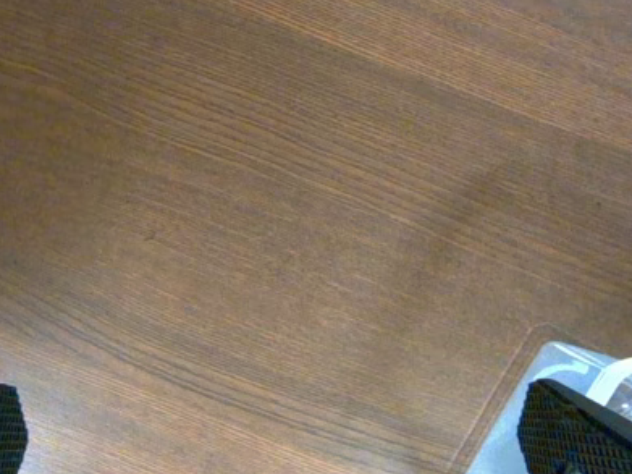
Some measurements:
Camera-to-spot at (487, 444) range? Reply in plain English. 38.5 cm.
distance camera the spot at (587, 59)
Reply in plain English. Looks like 38.3 cm.
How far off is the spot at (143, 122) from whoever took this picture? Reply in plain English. The spot at (143, 122) sits about 37.3 cm away.
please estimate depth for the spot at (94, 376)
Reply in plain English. That's 37.5 cm.
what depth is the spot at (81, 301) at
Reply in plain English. Looks like 37.4 cm.
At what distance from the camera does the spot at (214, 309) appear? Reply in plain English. Estimated at 37.7 cm.
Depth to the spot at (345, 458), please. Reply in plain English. Estimated at 38.2 cm.
